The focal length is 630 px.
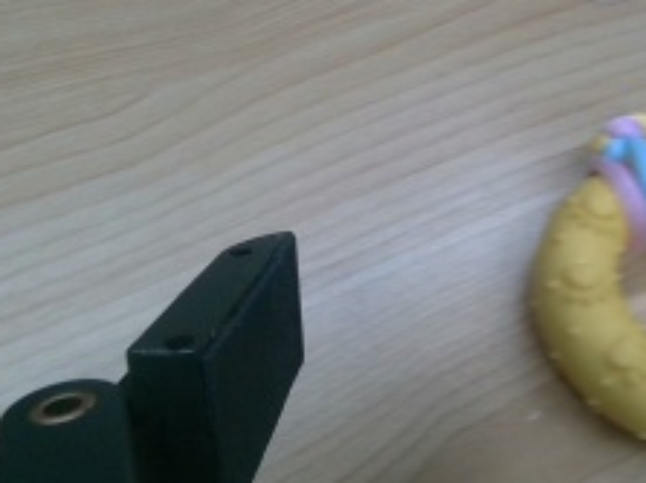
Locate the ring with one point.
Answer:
(606, 328)

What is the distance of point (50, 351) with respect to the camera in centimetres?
15.0

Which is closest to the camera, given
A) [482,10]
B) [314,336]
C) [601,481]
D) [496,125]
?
[601,481]

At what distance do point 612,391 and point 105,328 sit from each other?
0.367ft

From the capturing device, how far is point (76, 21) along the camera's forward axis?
19.8 centimetres

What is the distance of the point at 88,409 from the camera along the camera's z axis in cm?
7.1

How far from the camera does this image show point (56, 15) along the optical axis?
0.654 ft

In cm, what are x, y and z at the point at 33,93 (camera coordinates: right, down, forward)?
(-7.7, -4.0, 18.6)

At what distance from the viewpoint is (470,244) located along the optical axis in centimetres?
15.5

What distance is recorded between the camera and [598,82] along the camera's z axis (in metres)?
0.178

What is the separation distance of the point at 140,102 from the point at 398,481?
0.398ft

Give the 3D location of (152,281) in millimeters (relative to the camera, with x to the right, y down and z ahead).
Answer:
(-39, 10, 156)

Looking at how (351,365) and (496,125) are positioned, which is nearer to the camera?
(351,365)

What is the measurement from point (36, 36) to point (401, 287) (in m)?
0.130

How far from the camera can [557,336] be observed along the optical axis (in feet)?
0.418

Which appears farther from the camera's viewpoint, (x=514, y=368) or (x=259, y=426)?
(x=514, y=368)

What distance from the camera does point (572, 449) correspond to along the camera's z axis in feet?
0.425

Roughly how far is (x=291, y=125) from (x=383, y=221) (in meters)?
0.039
